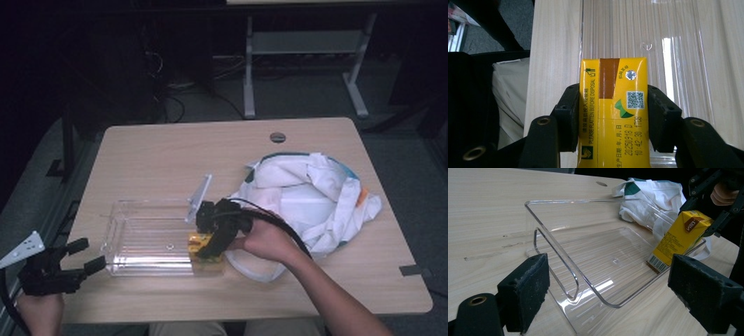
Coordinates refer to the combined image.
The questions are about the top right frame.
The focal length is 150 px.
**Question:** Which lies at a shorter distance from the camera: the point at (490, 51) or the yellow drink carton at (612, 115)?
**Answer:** The yellow drink carton at (612, 115)

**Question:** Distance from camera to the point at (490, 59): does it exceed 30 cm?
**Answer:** Yes

